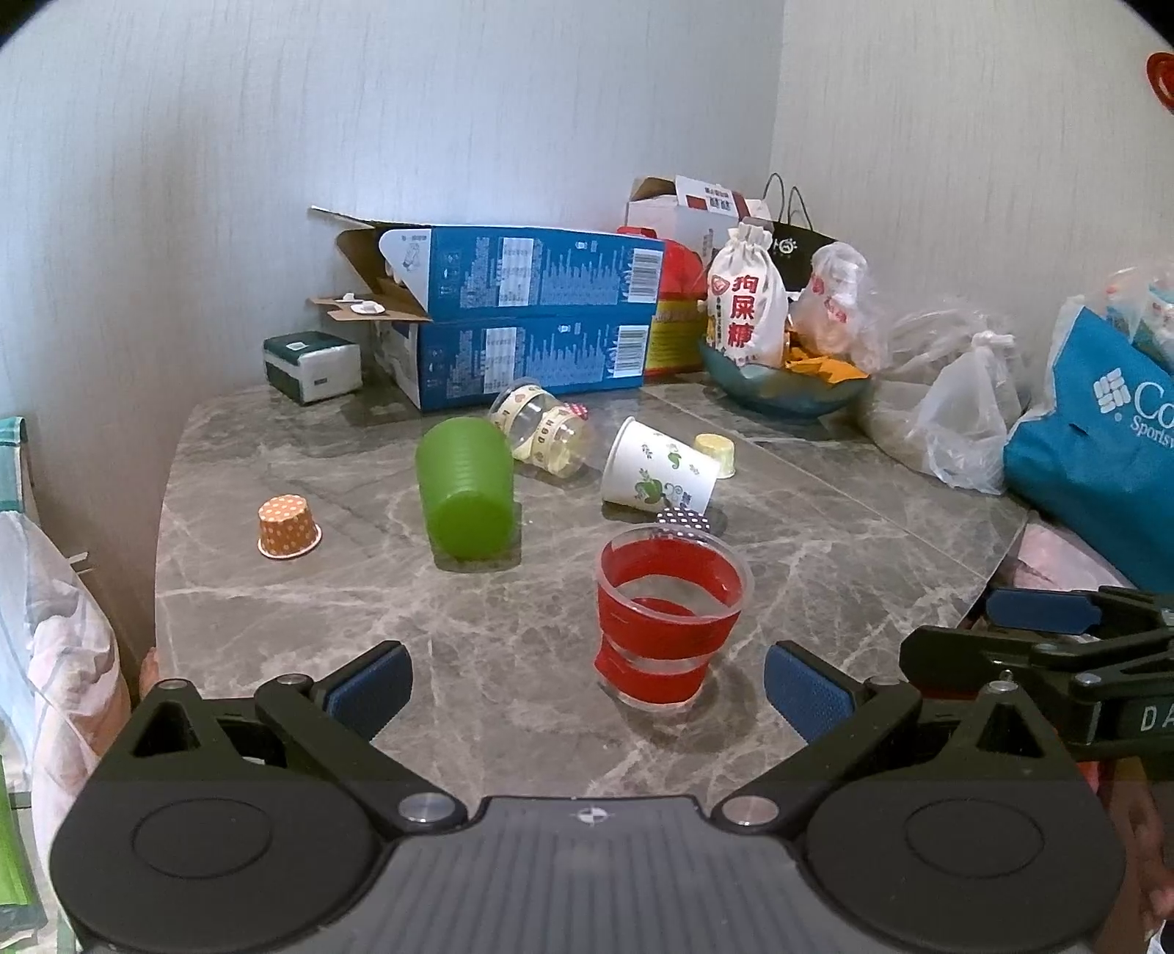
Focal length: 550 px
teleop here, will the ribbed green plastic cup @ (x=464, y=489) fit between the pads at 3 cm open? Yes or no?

No.

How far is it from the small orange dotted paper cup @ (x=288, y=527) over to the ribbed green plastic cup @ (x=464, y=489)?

Measured point to point, the small orange dotted paper cup @ (x=288, y=527) and the ribbed green plastic cup @ (x=464, y=489) are 12.9 cm apart.

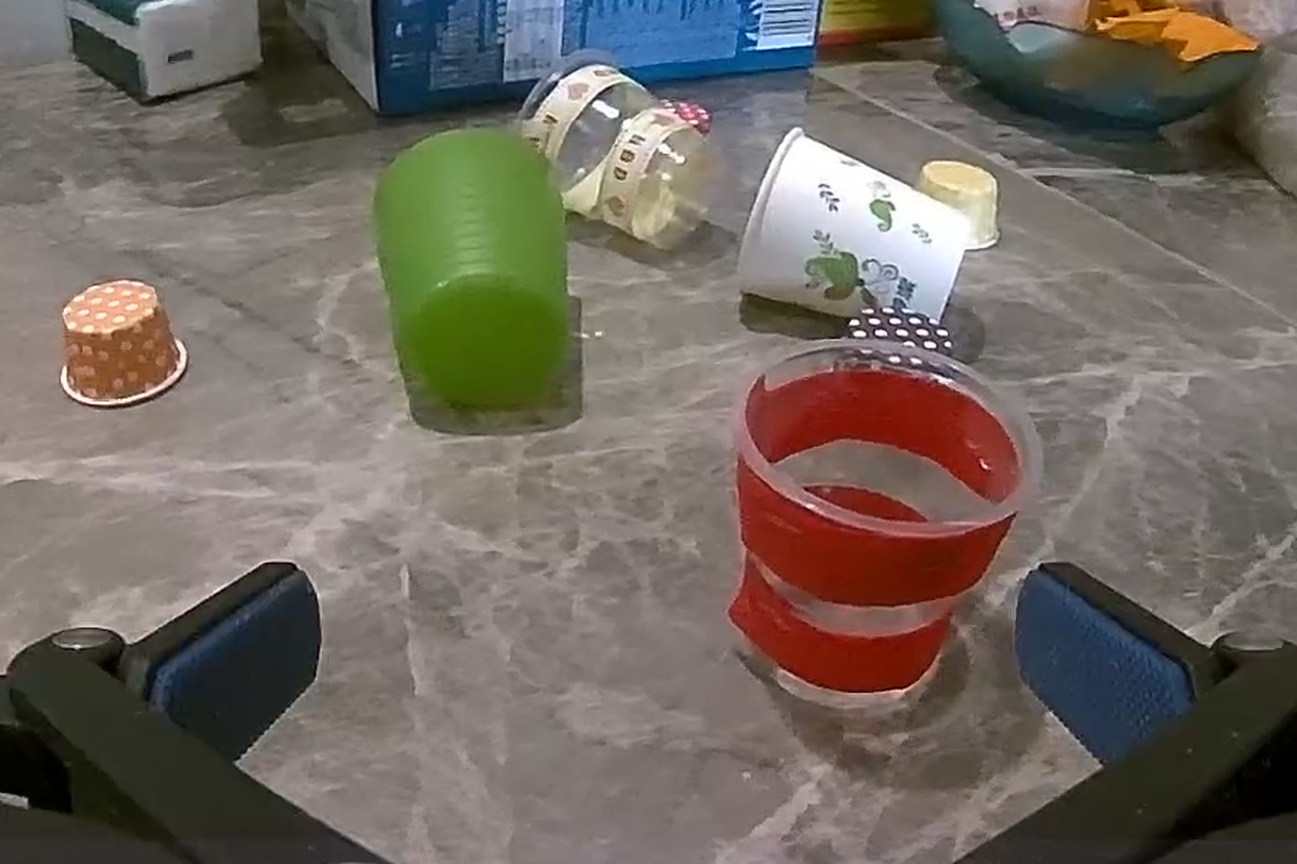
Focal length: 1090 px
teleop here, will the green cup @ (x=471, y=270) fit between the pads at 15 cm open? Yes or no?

Yes.

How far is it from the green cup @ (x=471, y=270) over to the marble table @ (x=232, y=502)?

Measured point to point, the green cup @ (x=471, y=270) and the marble table @ (x=232, y=502) are 10.5 cm apart.

